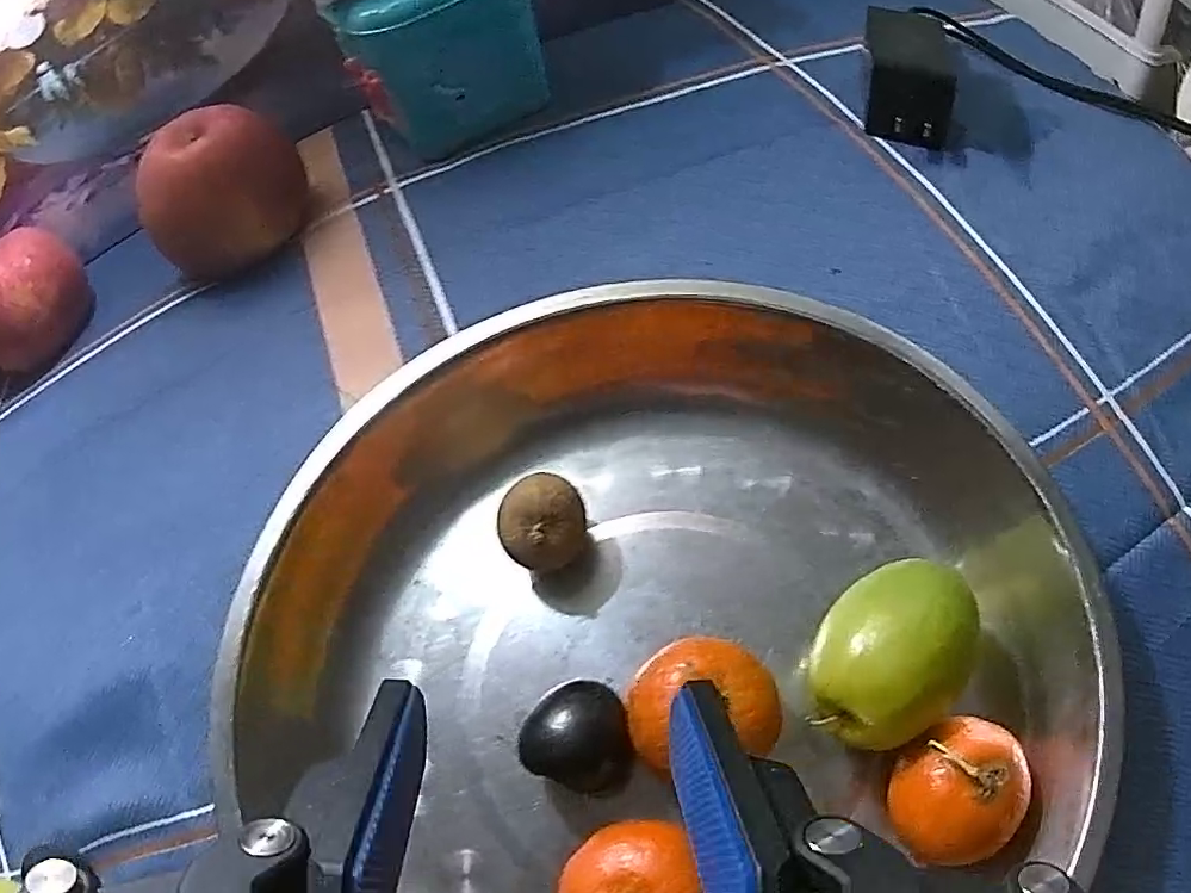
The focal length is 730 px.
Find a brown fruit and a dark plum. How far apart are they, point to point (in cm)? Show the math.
Brown fruit: at (543, 520), depth ≈ 19.4 cm
Dark plum: at (576, 735), depth ≈ 17.0 cm
Difference in the image plane ≈ 5.2 cm
Depth difference = 19.4 - 17.0 = 2.4 cm
Total distance = √(difference in the image plane² + depth difference²) = √(5.2² + 2.4²) = 5.7 cm
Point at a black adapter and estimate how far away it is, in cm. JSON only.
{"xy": [910, 88], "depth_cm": 23.7}
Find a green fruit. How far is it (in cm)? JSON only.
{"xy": [894, 651], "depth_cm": 14.8}
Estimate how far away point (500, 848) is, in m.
0.18
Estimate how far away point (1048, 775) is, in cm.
14.2
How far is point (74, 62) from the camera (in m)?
0.26
